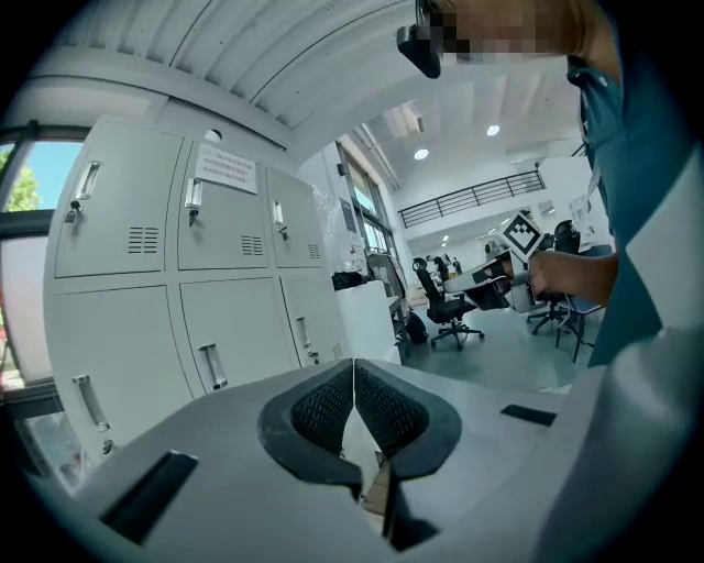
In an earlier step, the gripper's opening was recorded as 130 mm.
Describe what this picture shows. A wide-angle gripper camera looks out at a bright, office-like room with pale metal lockers on the left, a person in a teal top on the right, and office chairs and an upper railing in the background.
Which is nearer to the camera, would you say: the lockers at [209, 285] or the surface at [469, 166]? The lockers at [209, 285]
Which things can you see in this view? I can see metal lockers, a paper notice, office chairs, windows, ceiling lights, a railing, and a person holding a device with a black-and-white square marker.
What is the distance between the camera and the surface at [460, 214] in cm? 574.6cm
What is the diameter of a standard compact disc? A standard compact disc is 12 centimetres across.
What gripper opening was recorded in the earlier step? The recorded gripper opening was 130 mm.
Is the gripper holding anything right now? No, the gripper's dark fingertips are together with no object visible between them.
